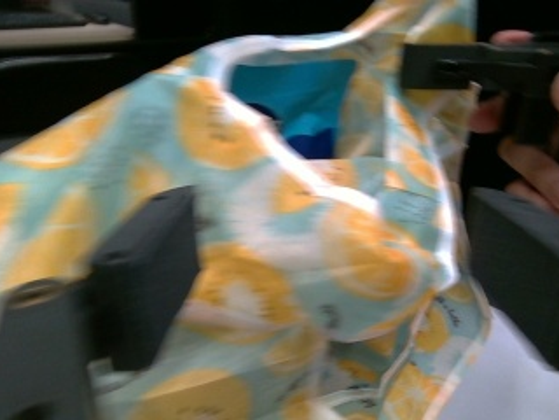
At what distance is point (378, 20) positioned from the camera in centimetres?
21.9

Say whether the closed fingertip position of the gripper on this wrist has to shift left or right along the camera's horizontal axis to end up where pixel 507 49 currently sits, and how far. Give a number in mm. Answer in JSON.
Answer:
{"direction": "right", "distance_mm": 95}

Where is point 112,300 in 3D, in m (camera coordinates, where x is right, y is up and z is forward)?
(-0.030, -0.016, 0.071)

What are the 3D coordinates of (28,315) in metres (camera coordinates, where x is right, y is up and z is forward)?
(-0.040, -0.017, 0.063)

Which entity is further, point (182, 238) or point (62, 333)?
point (182, 238)

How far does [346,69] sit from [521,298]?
0.20 m

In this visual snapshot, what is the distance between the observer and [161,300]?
79 mm

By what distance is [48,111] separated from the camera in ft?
2.81

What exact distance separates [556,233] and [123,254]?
0.287 feet

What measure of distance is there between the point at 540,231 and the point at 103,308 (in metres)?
0.09

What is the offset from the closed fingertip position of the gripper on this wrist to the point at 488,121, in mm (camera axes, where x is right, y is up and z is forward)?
(113, 58, 117)

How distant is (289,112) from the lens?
253 millimetres

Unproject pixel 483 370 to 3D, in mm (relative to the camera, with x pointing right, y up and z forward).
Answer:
(185, -146, 330)

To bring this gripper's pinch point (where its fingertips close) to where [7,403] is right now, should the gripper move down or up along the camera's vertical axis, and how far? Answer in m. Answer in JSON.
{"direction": "down", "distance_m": 0.022}

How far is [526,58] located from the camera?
17.3 cm

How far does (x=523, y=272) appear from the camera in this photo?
0.258 feet

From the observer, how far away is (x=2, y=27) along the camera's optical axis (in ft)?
3.80

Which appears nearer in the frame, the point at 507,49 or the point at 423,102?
the point at 507,49

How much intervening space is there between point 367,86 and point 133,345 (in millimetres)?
207

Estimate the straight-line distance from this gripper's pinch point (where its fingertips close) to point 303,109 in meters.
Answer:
0.16

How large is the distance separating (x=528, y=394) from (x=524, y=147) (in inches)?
8.98

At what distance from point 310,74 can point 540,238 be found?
19.3 cm

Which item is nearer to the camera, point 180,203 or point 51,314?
point 51,314

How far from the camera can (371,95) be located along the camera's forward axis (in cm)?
23.1

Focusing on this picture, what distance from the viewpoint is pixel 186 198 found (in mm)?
95

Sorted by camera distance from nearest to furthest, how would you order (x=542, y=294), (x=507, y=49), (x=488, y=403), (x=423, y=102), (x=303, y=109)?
(x=542, y=294), (x=507, y=49), (x=423, y=102), (x=303, y=109), (x=488, y=403)

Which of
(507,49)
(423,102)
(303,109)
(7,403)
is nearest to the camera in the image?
(7,403)
